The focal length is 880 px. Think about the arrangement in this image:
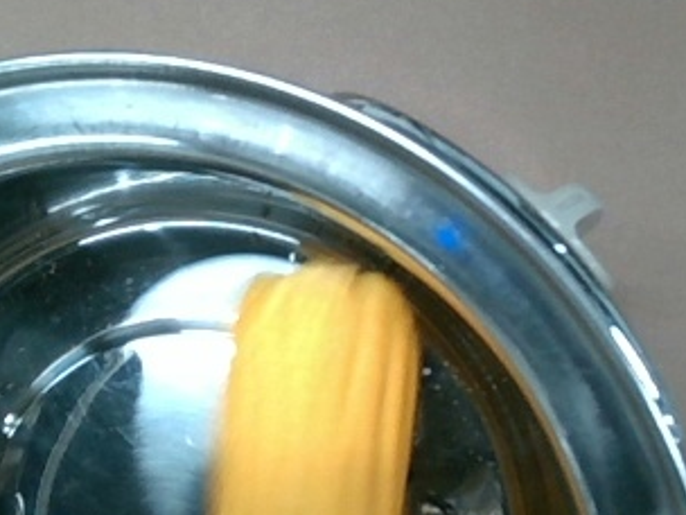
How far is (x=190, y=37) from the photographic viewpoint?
30.9cm

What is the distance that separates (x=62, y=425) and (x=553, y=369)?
0.487 ft

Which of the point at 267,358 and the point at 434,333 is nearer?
the point at 267,358

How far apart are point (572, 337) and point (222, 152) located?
72 mm

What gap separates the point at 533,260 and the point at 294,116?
0.164 ft

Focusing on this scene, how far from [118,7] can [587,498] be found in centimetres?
23.7

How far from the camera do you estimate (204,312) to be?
243 mm

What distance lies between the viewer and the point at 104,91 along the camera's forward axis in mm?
160

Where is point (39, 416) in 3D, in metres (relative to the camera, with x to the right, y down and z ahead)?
(-0.086, 0.045, 0.243)

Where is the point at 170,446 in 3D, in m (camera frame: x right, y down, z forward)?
(-0.050, 0.054, 0.248)

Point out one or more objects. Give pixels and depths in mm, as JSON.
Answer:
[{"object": "corn", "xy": [308, 504], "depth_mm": 166}]

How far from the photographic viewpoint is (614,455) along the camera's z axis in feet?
0.527

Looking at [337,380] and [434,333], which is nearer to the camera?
[337,380]

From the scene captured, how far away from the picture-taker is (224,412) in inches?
6.90

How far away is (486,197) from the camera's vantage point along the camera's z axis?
0.157 meters

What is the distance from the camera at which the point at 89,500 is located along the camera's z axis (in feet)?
0.814

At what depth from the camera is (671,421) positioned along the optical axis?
16.0 cm
